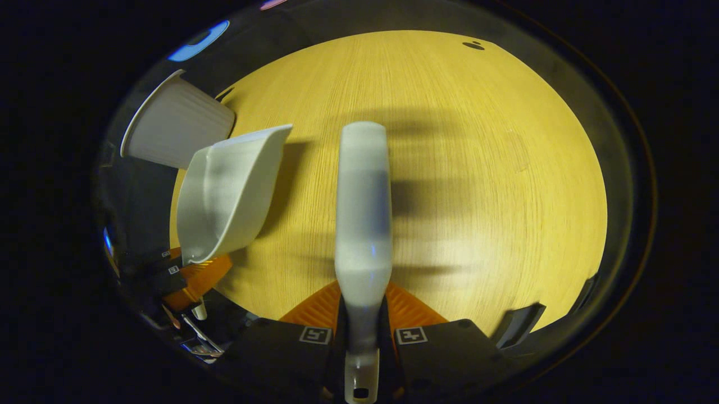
Depth estimate for point (322, 317), please. I need it in cm. Just the number. Answer: 8.1
For this image, determine the depth of point (404, 245). I need it in cm. Just the number. Answer: 14.8
Are the camera and point (479, 233) separated by more than 30 cm? Yes or no? Answer: no
is point (270, 178) closer than 24 cm to the camera
Yes or no? Answer: yes
closest to cam between point (254, 253) and point (472, 93)? Answer: point (472, 93)
